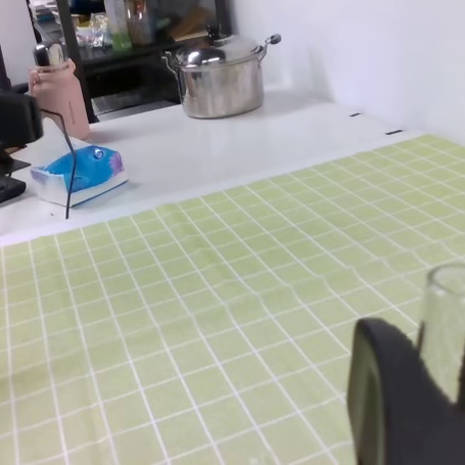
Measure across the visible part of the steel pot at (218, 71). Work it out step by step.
Actual size ≈ 18.6 cm
Opposite edges: (222, 38), (222, 117)
Apparent size = 117 − 38 = 79 px
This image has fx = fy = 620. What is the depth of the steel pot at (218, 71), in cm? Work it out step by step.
Depth = focal length × actual size / apparent size = 620 × 18.6 / 79 = 146.0 cm
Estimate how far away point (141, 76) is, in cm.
254.6
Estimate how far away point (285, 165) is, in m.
1.113
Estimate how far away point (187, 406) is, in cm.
56.3
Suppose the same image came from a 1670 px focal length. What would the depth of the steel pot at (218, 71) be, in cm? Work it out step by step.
Depth = focal length × actual size / apparent size = 1670 × 18.6 / 79 = 393.2 cm
